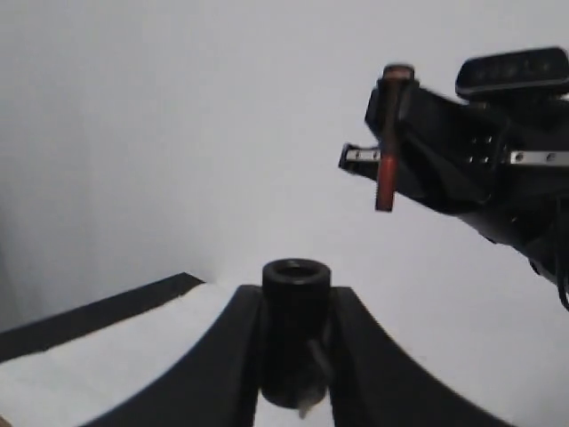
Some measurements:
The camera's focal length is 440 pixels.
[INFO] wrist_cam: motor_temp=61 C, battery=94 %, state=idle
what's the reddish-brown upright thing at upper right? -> It's a slim rod-like piece in front of some dark machinery, but I can't tell exactly what it is.
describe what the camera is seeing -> A dark cylindrical object sits at the lower centre near dark gripper parts, with a pale surface behind it, a black strip on the left and dark machinery with a reddish-brown rod at upper right.
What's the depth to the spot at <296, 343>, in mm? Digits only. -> 109
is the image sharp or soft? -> It's soft and a bit blurry, with little fine detail visible.
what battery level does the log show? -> The log shows the battery at 94 %.
